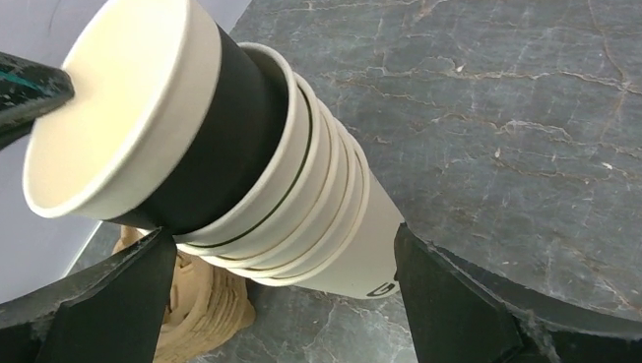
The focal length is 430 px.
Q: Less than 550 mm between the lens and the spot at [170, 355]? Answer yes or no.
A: yes
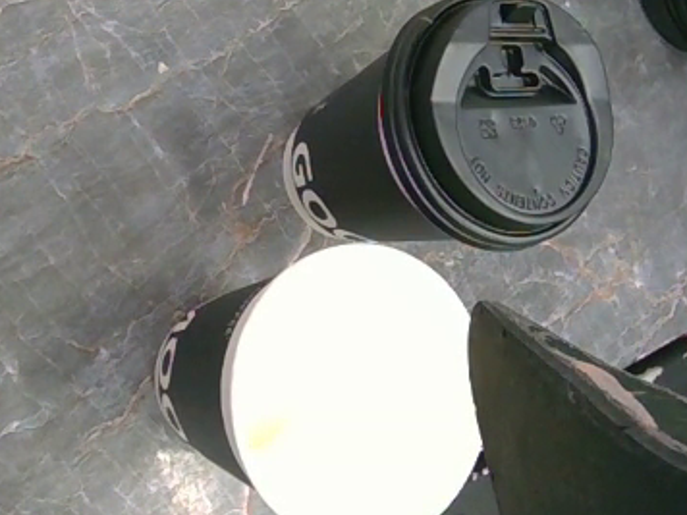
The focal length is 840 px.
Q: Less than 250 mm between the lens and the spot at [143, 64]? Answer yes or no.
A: no
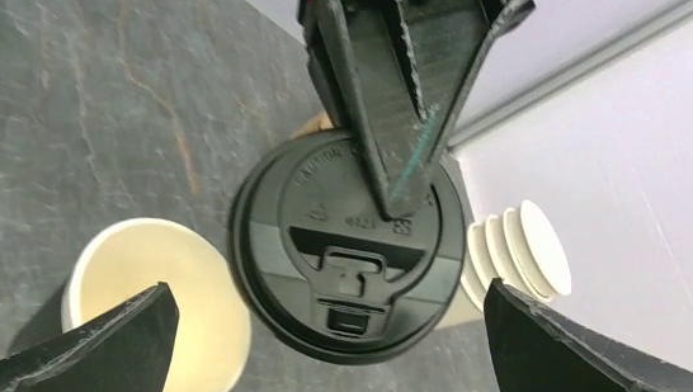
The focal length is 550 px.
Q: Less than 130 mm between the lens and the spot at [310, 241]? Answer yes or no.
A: no
